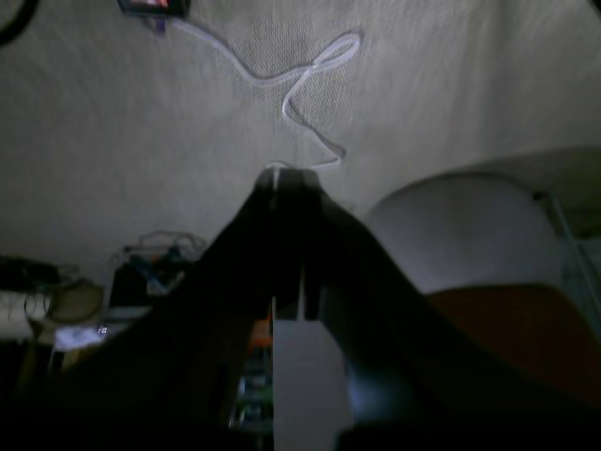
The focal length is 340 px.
Taking pixel column 64, row 146 as the reference, how far behind it is pixel column 9, row 240 in depth?
0.44 metres

Can you tell how far pixel column 449, row 46 is from the camera?
0.59 metres

If you measured from the camera, would pixel column 514, row 191 or pixel column 76, row 228 be closer?
Pixel column 514, row 191

Could you work out the distance between pixel column 449, row 46 and pixel column 76, row 228?
1.21 metres

Measure the straight-line distance from pixel column 9, row 240 to pixel column 369, row 167.
1.29 metres

What depth does the camera see pixel column 369, row 167 at?
0.92 metres

What's the distance from my viewpoint to pixel column 249, row 145?
0.80 metres

